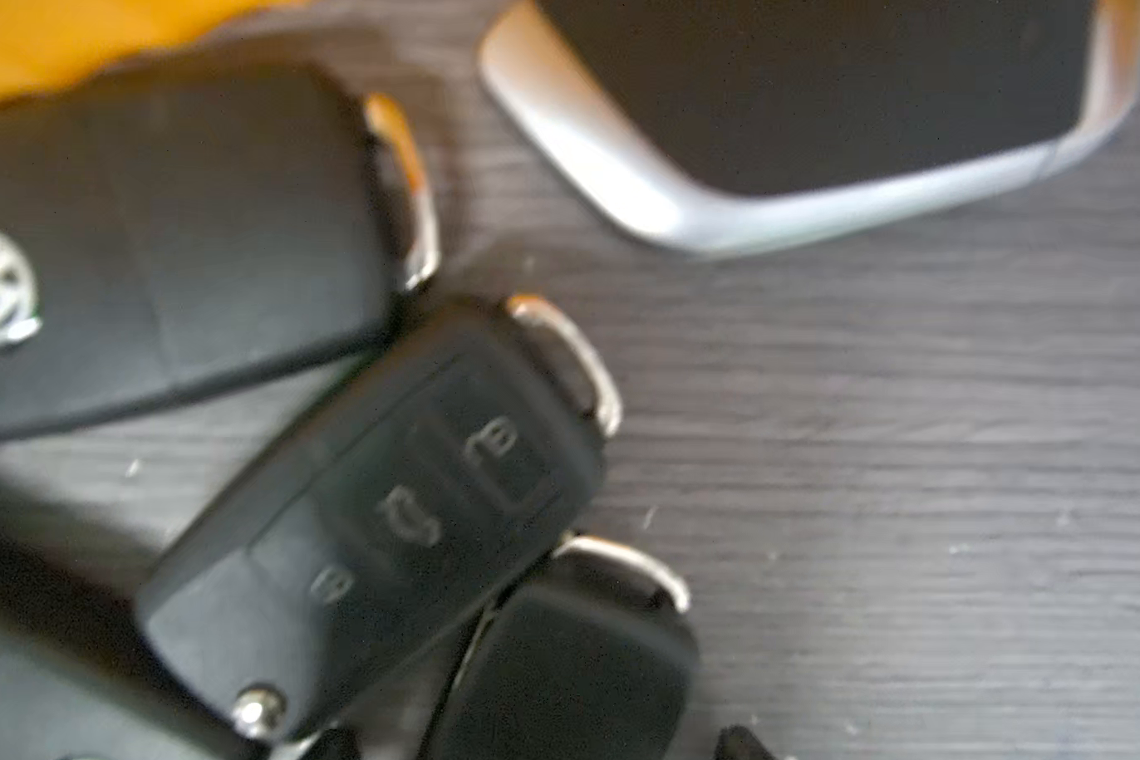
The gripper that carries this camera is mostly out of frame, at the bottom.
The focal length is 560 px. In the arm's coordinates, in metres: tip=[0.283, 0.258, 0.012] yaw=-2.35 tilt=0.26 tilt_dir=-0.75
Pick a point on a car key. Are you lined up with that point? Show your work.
Car key: pixel (429, 480)
Spot straight below the gripper: (558, 751)
Offset right in the picture ≈ -0.015 m
Offset up in the picture ≈ 0.050 m
Picture right, in the arm's axes = (cos(yaw), sin(yaw)) = (cos(-2.35), sin(-2.35)) = (-0.703, -0.711)
Picture up, in the arm's axes = (-sin(yaw), cos(yaw)) = (0.711, -0.703)
Move = offset right × picture right + offset up × picture up = -0.015 × (-0.703, -0.711) + 0.050 × (0.711, -0.703) = (0.046, -0.024) m
Goal = tip + move = (0.283, 0.258) + (0.046, -0.024) = (0.329, 0.234) m
Distance to move = √(0.046² + (-0.024)²) = 0.052 m
Lined up (within 0.02 m)? 0.052 ≥ 0.02, so no
